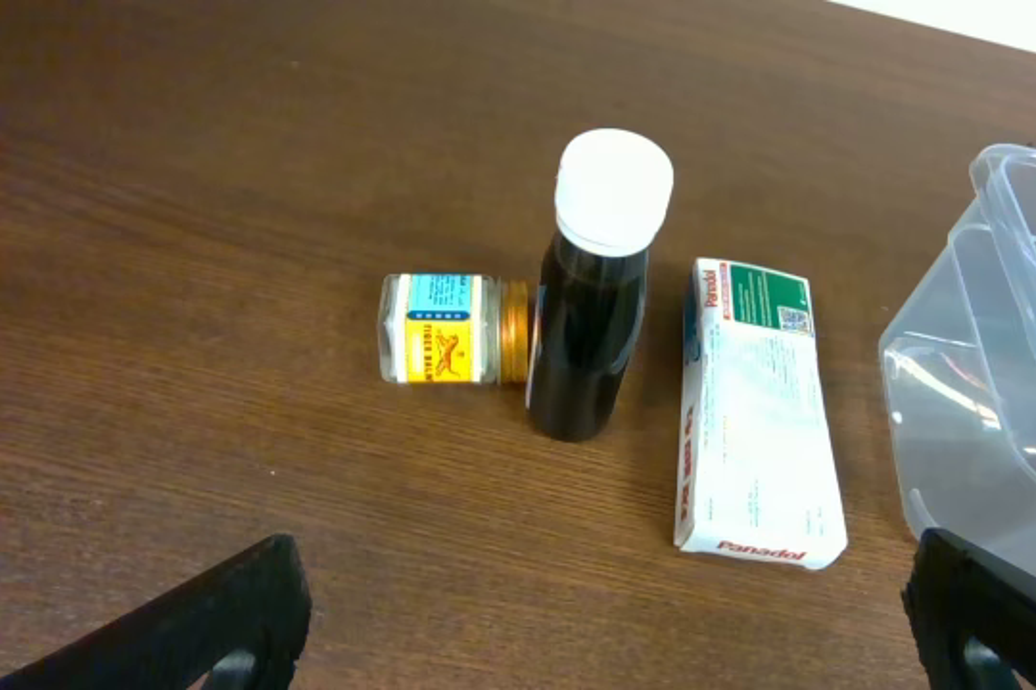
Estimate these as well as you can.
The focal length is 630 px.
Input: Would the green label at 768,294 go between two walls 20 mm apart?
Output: no
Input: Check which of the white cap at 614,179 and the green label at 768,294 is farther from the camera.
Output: the green label
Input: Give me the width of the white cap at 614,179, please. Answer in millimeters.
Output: around 29 mm
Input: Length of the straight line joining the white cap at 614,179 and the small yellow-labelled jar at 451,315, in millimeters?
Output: around 82 mm
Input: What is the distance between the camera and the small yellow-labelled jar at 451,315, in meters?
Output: around 0.21 m
